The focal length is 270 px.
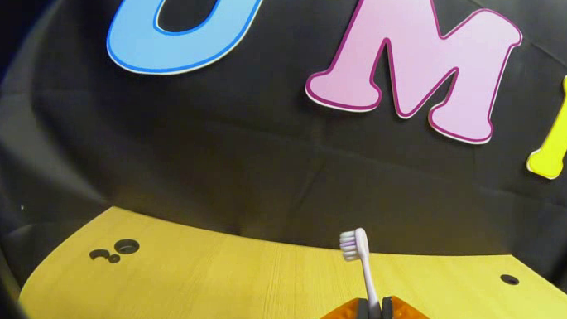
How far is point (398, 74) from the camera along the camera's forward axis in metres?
0.371

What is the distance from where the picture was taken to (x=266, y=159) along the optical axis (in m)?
0.447

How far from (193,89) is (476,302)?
662 millimetres

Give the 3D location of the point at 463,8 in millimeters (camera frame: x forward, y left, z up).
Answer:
(318, -276, 322)

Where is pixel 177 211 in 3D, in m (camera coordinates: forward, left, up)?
(0.508, 0.225, -0.109)

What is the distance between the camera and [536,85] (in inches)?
13.17

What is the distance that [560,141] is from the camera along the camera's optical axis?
1.161ft

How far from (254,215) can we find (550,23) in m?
0.798

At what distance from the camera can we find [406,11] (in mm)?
336

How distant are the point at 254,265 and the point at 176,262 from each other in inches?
5.71

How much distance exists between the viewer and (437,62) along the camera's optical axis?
14.02 inches

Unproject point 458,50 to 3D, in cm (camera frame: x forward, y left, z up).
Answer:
(34.5, -27.3, 22.4)

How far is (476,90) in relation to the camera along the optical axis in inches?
14.15

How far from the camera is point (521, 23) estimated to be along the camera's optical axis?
0.999 ft

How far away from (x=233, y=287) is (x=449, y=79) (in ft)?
1.714

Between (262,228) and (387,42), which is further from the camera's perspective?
(262,228)

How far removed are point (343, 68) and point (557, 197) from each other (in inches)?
25.54

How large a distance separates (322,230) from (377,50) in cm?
38.1

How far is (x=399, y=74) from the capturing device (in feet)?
1.218

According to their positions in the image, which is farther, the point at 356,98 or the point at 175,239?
the point at 175,239

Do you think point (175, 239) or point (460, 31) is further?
point (175, 239)
